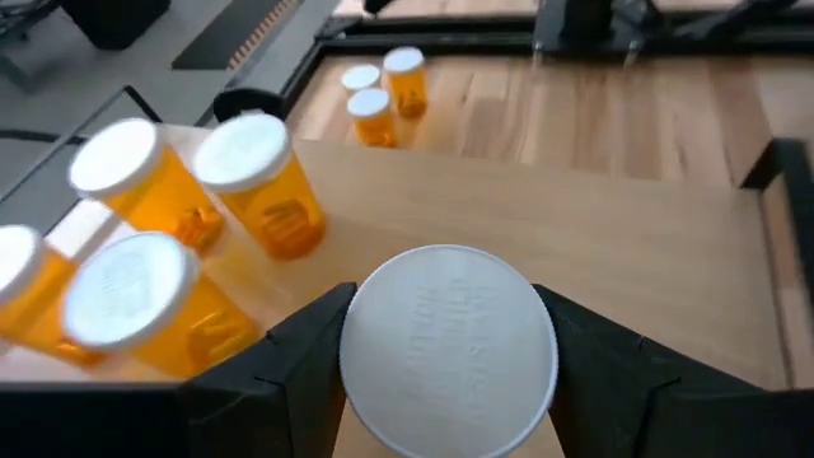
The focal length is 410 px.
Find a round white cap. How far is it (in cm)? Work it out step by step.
Location: (117, 158)
Opposite edges: (74, 187), (157, 131)
Size in pixels = √((157 − 74)² + (187 − 131)²) = 100 px
Physical size ≈ 4.4 cm
Distance from the camera = focal length × physical size ÷ size in pixels = 410 × 4.4 ÷ 100 = 18.0 cm
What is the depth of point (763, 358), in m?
0.16
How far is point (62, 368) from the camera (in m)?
0.21
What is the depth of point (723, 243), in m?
0.19
